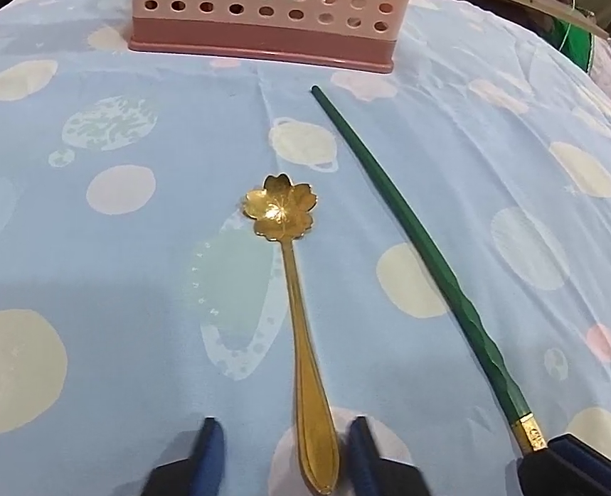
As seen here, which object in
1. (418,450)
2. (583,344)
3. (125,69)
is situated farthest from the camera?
(125,69)

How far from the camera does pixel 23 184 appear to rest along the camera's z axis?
168mm

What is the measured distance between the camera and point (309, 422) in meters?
0.121

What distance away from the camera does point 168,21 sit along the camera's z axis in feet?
0.824

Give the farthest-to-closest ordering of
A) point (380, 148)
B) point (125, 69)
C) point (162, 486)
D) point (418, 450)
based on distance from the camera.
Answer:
point (125, 69) > point (380, 148) > point (418, 450) > point (162, 486)

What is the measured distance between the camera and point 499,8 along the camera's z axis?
674 mm

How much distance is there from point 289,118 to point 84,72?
134 millimetres

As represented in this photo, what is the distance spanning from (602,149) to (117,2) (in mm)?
424

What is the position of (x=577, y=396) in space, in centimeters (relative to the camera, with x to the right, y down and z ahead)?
(10.9, 5.4, 14.3)

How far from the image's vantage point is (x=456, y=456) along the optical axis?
0.399 feet

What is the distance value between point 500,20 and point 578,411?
0.541 m

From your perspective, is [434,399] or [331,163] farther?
[331,163]

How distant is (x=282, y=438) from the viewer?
0.390 feet

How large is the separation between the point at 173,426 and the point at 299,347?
0.156 ft

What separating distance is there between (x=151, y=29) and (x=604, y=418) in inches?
12.97

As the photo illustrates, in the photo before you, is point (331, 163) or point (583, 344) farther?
point (331, 163)

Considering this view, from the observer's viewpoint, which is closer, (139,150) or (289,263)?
(289,263)

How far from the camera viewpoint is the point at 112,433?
11.0cm

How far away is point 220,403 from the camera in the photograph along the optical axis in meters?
0.123

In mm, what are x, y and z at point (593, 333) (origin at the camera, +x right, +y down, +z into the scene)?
(130, 33, 164)

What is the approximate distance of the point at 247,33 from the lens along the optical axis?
0.259 meters

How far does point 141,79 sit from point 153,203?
109 mm

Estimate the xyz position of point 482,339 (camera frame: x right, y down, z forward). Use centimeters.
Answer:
(6.6, 3.2, 14.9)
